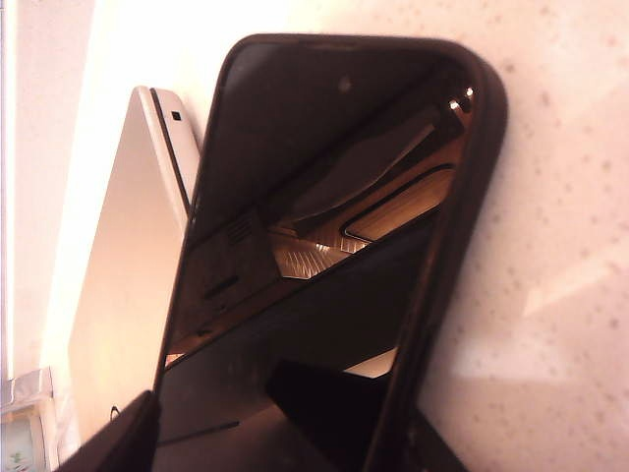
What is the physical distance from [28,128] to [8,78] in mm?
57

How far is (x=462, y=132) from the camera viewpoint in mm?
77

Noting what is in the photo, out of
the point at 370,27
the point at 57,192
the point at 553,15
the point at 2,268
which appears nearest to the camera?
the point at 553,15

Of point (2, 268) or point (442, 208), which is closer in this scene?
point (442, 208)

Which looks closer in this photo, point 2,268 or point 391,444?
point 391,444

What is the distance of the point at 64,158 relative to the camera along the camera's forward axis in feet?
1.40

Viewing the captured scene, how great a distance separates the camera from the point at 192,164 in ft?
0.55

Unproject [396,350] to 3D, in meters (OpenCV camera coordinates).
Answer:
(0.015, 0.022, 0.087)

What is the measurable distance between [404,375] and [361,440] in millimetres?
17

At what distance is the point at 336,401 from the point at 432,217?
0.04 meters

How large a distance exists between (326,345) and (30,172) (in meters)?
0.44

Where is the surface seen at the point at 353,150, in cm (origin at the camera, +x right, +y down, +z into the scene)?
(0.7, -1.8, 9.6)

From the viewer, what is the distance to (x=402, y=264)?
86 mm

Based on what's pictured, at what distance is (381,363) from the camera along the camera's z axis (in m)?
0.09

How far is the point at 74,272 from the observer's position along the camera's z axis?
416 mm

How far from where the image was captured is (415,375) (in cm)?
8.7

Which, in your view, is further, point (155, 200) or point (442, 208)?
point (155, 200)

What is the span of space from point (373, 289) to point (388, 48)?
0.05 m

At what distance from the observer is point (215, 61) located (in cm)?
16.0

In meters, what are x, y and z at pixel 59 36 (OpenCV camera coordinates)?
(-0.188, -0.143, 0.324)

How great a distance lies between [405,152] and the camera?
0.285 ft

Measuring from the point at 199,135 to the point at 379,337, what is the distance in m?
0.12

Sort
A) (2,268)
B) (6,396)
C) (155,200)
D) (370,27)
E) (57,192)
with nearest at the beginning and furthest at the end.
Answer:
1. (370,27)
2. (155,200)
3. (57,192)
4. (2,268)
5. (6,396)
